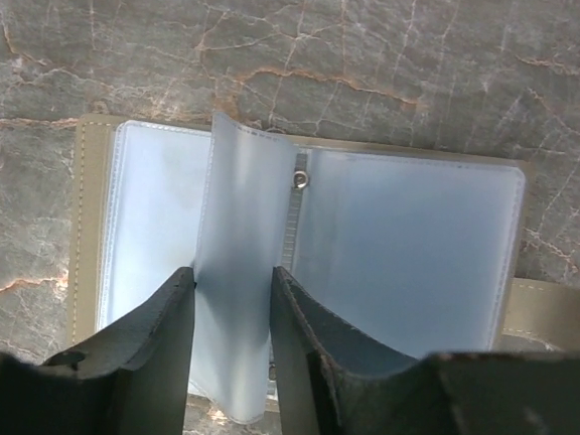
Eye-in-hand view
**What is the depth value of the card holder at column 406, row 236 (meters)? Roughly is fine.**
0.15 m

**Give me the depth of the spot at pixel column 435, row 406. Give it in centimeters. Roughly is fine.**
3 cm

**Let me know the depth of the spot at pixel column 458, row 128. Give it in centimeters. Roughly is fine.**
16 cm

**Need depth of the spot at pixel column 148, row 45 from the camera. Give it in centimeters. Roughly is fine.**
15 cm

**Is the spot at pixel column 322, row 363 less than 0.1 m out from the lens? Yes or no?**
yes

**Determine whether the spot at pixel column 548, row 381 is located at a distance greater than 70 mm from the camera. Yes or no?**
no

